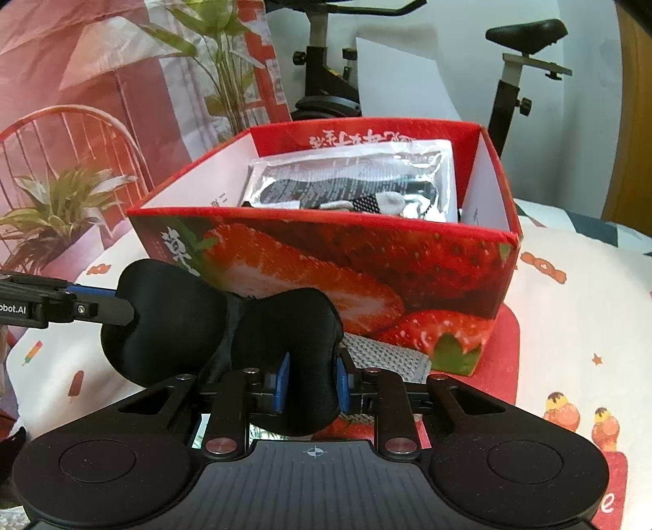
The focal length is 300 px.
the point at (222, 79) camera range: 59.9 cm
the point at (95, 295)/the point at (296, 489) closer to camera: the point at (296, 489)
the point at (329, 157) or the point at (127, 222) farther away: the point at (127, 222)
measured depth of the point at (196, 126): 59.5 cm
